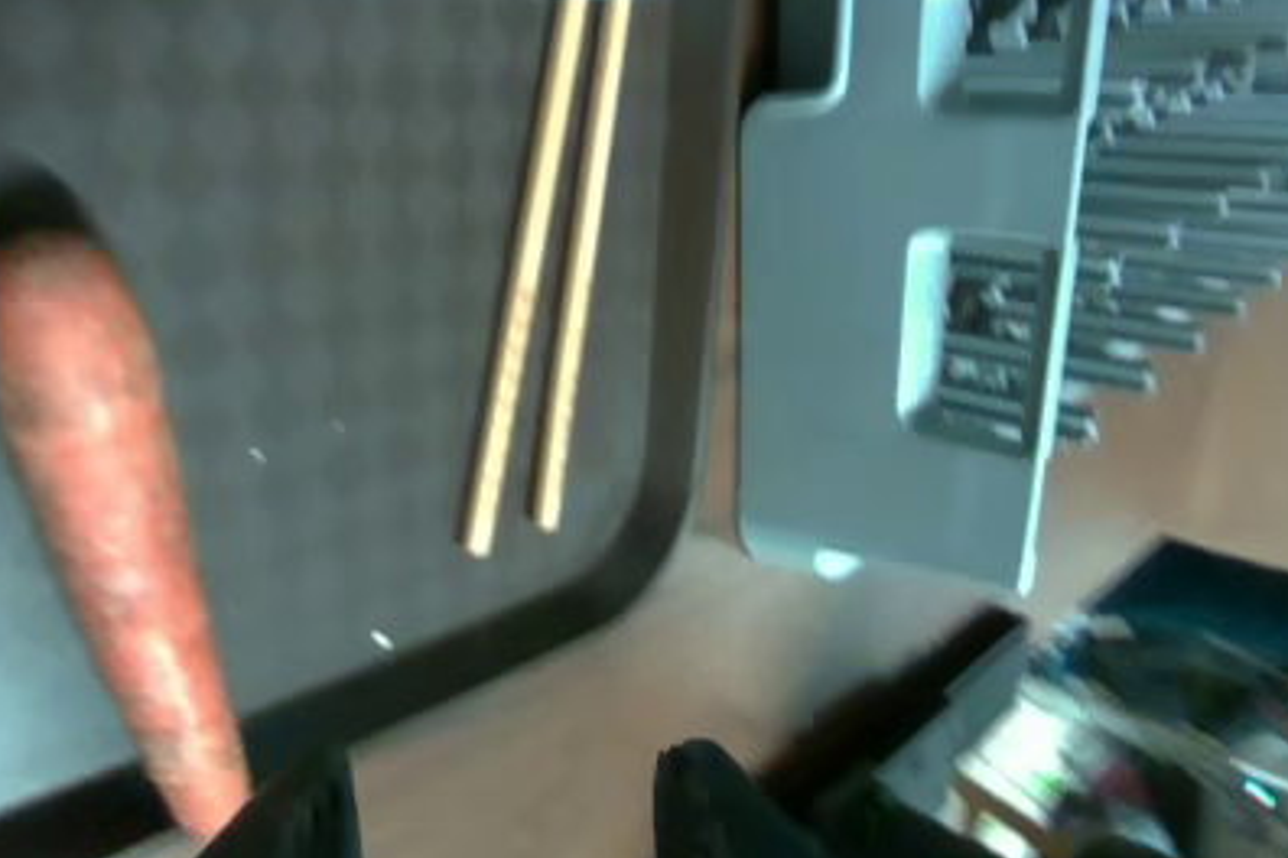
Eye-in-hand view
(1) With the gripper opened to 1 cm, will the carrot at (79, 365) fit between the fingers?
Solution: Nope.
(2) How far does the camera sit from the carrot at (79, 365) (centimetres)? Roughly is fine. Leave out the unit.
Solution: 18
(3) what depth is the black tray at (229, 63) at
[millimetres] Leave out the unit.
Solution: 209
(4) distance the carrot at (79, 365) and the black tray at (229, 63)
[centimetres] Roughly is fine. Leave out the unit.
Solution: 7
